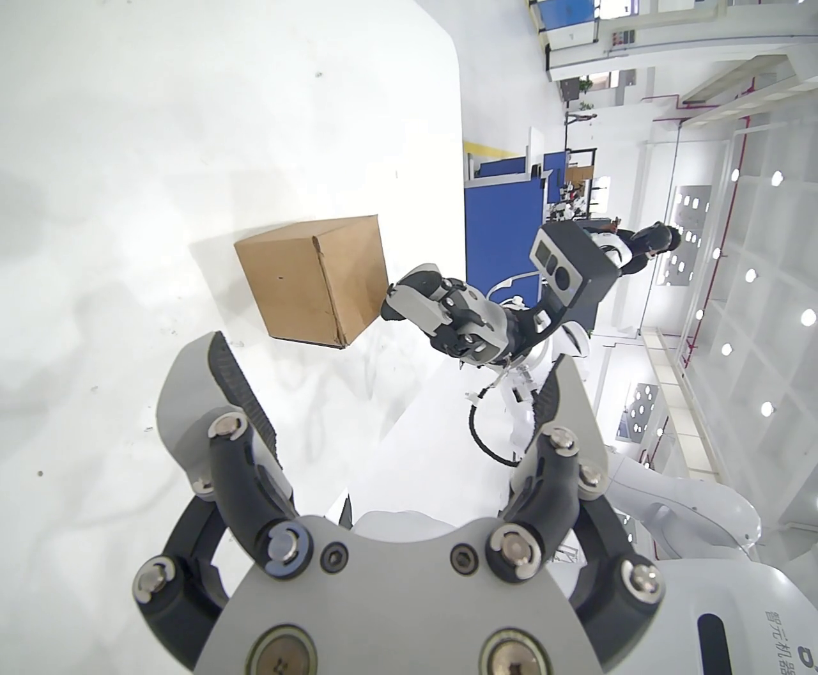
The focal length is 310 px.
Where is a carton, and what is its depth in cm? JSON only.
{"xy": [307, 282], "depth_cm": 21.1}
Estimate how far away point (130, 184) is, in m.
0.165
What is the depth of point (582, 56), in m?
4.495
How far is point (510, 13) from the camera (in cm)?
317.9
